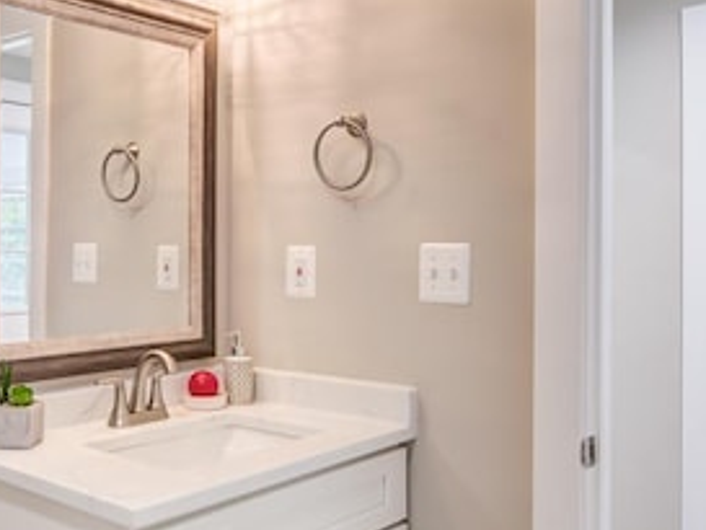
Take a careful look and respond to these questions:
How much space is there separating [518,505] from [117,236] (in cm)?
106

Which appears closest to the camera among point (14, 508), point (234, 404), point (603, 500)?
point (14, 508)

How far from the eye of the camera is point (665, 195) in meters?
3.07

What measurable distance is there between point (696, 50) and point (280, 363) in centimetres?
186

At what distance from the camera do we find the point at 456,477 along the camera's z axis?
73.0 inches

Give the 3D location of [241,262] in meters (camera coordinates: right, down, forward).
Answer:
(-0.31, -0.01, 2.19)

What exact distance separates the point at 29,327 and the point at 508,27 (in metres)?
1.18

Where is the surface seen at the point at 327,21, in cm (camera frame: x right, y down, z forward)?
(-7, -60, 203)

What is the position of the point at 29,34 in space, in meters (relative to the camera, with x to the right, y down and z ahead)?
(-0.70, -0.50, 1.68)

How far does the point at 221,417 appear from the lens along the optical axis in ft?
6.42

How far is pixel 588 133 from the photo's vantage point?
168 cm

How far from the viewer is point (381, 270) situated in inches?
76.9

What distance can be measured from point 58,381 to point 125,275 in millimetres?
312

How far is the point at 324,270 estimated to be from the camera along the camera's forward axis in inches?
80.3

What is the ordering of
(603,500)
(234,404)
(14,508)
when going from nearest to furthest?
1. (14,508)
2. (603,500)
3. (234,404)

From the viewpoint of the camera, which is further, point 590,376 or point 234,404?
point 234,404

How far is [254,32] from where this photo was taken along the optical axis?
2.16 meters

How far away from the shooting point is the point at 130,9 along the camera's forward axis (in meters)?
1.90

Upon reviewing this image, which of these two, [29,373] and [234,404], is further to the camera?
[234,404]

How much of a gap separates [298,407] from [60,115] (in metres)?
0.91

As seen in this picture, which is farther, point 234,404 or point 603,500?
point 234,404

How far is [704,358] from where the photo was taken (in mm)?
3005

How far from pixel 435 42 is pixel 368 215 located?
0.41m
